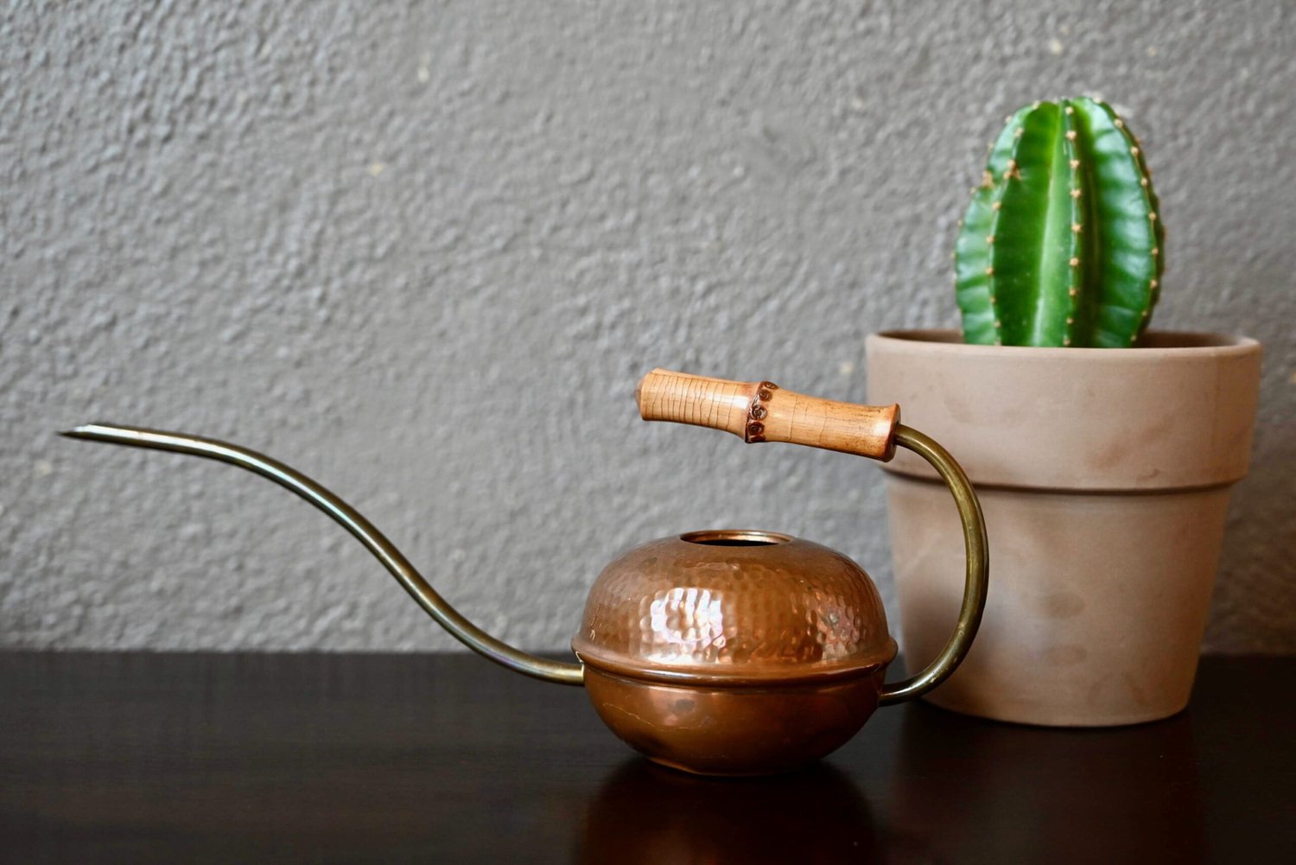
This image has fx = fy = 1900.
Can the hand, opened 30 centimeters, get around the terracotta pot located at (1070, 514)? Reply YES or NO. YES.
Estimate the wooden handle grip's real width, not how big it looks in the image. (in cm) 2.3
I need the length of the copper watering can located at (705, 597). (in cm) 35.4
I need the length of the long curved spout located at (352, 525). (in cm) 22.4
